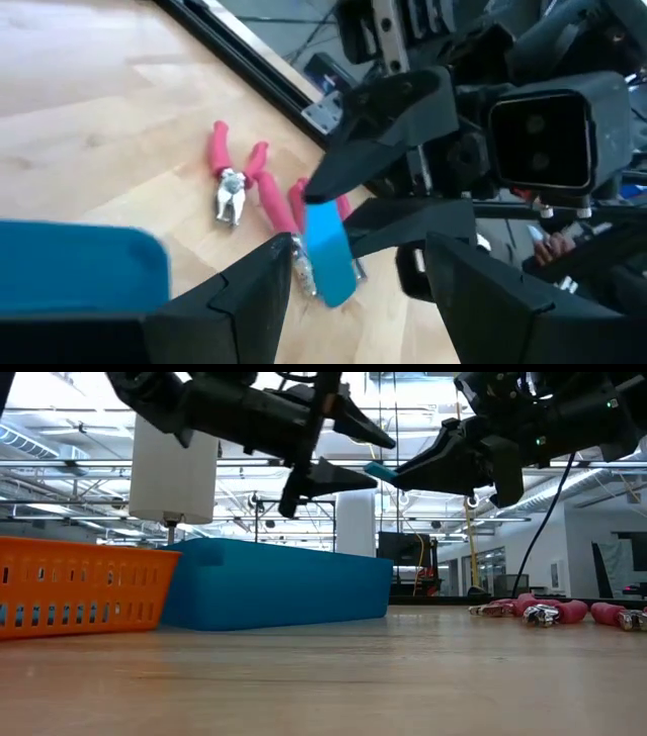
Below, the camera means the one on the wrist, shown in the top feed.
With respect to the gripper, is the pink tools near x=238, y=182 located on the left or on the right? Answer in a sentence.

The side of the gripper that the pink tools near x=238, y=182 is on is the left.

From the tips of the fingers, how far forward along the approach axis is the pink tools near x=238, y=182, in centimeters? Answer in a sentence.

The axial distance from the jaws to the pink tools near x=238, y=182 is 20.1 centimeters.

